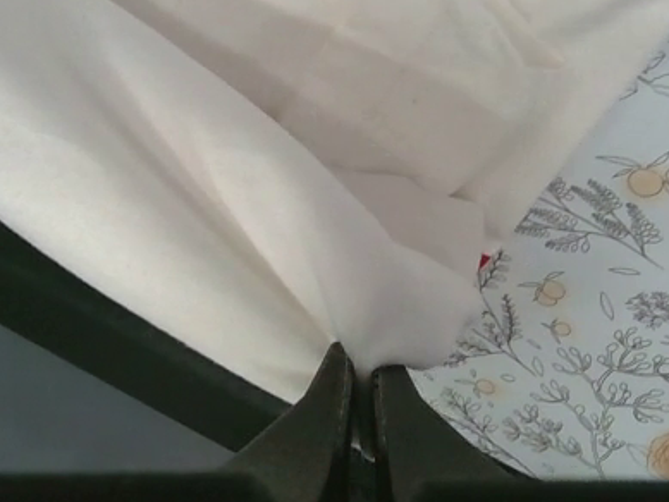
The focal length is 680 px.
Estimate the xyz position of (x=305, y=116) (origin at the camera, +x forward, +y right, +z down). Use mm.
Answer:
(251, -10, -50)

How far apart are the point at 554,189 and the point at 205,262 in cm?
14.6

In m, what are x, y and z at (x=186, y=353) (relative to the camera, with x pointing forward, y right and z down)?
(0.401, -0.086, 0.060)

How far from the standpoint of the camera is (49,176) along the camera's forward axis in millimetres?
148

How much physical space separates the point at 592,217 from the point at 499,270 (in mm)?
46

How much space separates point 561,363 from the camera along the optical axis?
0.288 metres

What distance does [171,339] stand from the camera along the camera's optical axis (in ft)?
1.311

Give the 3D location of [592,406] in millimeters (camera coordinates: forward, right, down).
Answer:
(295, 116, 70)

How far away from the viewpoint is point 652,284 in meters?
0.247

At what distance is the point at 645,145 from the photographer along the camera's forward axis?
0.720 feet

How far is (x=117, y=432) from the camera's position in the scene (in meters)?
0.500

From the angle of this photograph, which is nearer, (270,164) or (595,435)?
(270,164)

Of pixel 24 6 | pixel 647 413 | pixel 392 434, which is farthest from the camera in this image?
pixel 647 413

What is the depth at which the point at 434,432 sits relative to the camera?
0.299ft

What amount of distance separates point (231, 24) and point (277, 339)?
0.475 ft

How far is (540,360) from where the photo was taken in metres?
0.292

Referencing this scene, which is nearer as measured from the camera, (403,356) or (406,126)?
(403,356)

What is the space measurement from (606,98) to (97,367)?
1.199ft

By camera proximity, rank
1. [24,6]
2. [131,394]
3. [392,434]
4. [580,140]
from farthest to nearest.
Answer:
[131,394] > [580,140] > [24,6] > [392,434]

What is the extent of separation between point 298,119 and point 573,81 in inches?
3.87

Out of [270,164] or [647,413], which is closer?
[270,164]

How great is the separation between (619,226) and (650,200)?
0.015 m

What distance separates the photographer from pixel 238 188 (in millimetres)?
149
